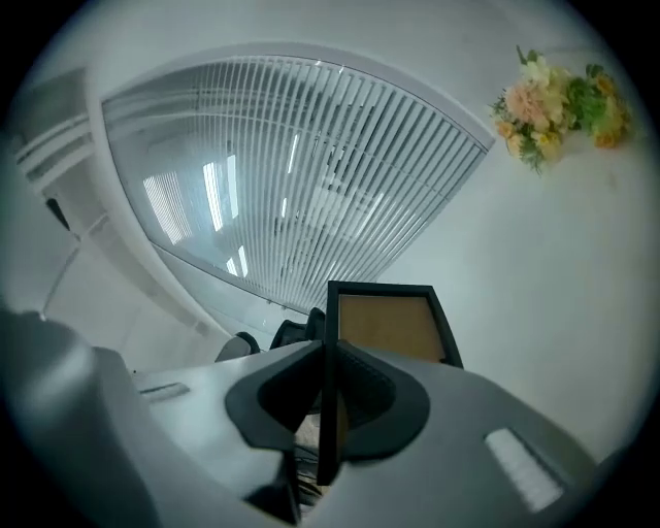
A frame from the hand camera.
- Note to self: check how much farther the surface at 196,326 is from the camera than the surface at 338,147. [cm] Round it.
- The camera's distance to the surface at 196,326 is greater than its distance to the surface at 338,147 by 302 cm.
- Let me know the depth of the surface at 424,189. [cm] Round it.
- In camera coordinates, the surface at 424,189 has a depth of 34 cm.
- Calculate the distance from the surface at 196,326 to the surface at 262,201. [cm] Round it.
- Going straight from the surface at 196,326 to the surface at 262,201 covers 495 cm.
